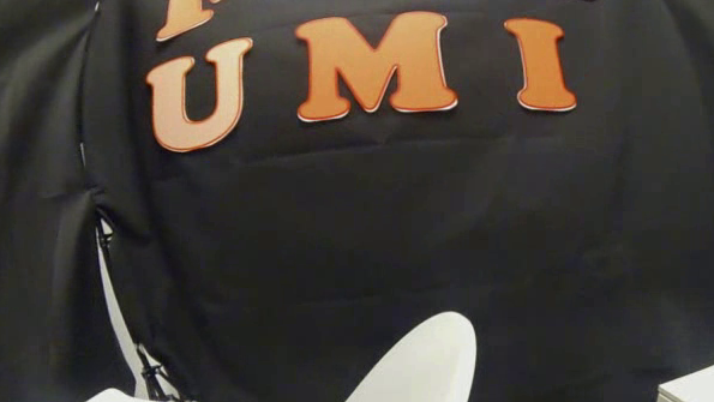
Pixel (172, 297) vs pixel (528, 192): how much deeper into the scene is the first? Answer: Approx. 17.7 centimetres.
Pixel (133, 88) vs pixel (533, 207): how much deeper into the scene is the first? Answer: Approx. 16.6 centimetres.
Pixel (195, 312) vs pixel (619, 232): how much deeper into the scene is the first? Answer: Approx. 18.1 centimetres.
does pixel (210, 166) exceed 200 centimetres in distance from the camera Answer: No.
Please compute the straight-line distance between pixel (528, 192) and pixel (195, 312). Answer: Approx. 99.2 centimetres.
